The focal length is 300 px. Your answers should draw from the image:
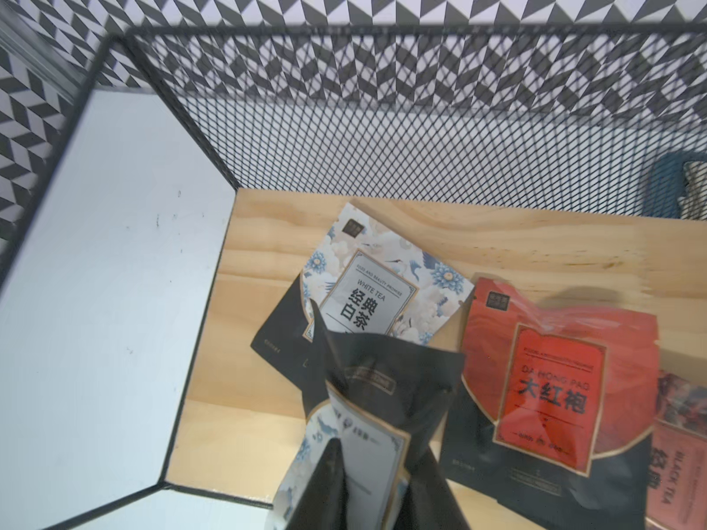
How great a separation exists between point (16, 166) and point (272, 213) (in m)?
0.497

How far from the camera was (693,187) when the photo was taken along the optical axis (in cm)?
33.2

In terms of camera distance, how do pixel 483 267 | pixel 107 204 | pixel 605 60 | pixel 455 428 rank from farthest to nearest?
pixel 107 204, pixel 605 60, pixel 483 267, pixel 455 428

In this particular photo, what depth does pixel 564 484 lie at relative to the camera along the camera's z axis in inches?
4.78

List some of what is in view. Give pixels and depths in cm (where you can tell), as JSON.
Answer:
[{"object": "buckled white sachet", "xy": [351, 439]}, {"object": "darker red sachet", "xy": [690, 459], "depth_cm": 11.7}, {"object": "flat white sachet", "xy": [375, 294], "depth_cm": 14.5}]

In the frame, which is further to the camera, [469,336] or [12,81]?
[12,81]

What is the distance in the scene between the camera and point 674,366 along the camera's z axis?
137 millimetres

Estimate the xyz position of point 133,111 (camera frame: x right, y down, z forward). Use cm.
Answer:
(-30.3, -19.6, 41.2)

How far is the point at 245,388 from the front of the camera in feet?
0.489

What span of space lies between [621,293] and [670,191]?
30.7 cm

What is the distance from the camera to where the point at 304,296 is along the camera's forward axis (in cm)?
15.5

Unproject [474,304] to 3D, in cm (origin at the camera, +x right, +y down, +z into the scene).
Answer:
(6.0, 1.8, 14.7)

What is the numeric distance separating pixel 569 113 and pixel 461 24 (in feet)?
0.577

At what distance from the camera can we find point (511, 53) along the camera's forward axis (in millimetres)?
330

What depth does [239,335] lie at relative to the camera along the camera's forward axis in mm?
157

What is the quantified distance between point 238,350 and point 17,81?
0.548 meters

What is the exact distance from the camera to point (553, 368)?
0.128m

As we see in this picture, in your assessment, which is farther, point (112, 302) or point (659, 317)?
point (112, 302)
